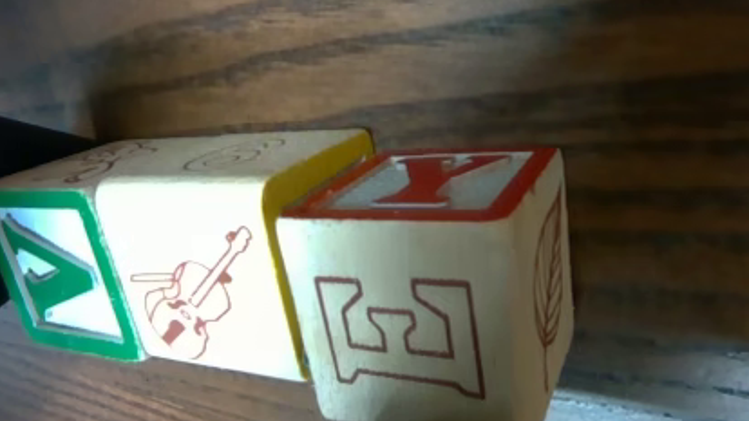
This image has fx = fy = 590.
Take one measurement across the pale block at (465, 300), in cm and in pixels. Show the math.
Real span ≈ 3.8 cm
Edge pixels: (295, 304), (570, 298)
Span in pixels = sqrt((570 - 295)^2 + (304 - 298)^2) = 275 px
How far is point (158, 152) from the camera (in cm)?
10.0
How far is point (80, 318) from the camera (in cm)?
9.5
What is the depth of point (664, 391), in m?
0.09
